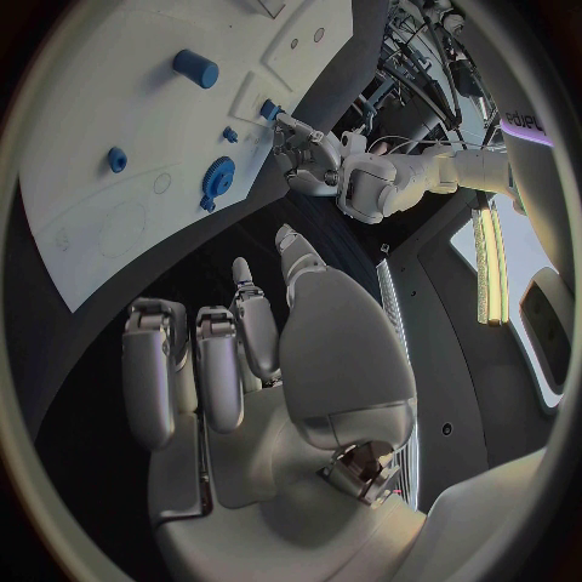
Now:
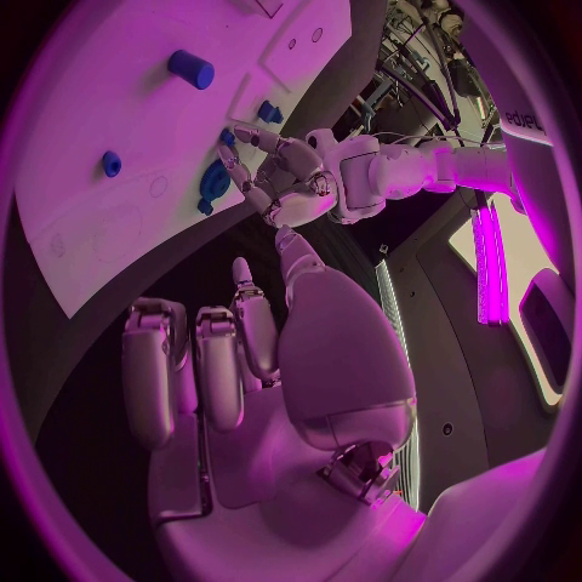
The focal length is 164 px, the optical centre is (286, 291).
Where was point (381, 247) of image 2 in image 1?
[382, 247]
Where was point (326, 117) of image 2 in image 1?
[328, 115]
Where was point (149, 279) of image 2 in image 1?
[152, 275]
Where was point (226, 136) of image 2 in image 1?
[228, 134]
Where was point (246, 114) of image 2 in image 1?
[249, 112]
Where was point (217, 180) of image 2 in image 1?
[220, 177]
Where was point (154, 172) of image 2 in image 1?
[158, 169]
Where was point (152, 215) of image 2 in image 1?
[155, 211]
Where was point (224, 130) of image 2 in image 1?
[227, 128]
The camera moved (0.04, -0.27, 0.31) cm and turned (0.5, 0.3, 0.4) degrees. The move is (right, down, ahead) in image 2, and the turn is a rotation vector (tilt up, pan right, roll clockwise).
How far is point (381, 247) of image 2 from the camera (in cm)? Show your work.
Same point in image 1: (382, 247)
Lens distortion: too large to triangulate
Depth by eye ~ 282.0 cm
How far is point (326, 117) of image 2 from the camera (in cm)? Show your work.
Same point in image 1: (328, 115)
Lens distortion: too large to triangulate
Depth by eye ~ 41.4 cm
